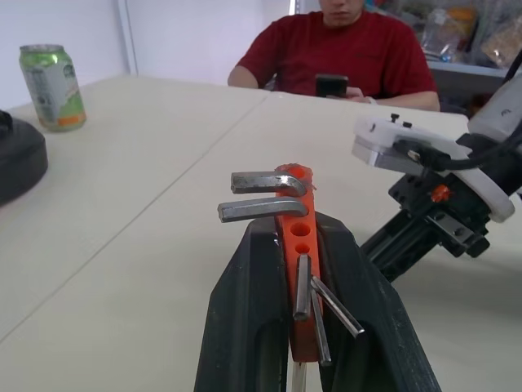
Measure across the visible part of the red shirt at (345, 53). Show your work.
Real span ≈ 50.7 cm
Edges: (249, 49), (424, 57)
Apparent span = √((424 - 249)² + (57 - 49)²) = 175 px
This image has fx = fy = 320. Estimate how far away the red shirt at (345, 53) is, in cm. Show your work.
Distance = focal length × real span / apparent span = 320 × 50.7 / 175 = 92.7 cm
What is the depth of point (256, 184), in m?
0.075
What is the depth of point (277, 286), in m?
0.064
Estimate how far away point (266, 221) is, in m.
0.086
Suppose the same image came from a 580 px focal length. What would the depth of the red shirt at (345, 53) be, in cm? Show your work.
Distance = focal length × real span / apparent span = 580 × 50.7 / 175 = 168.0 cm
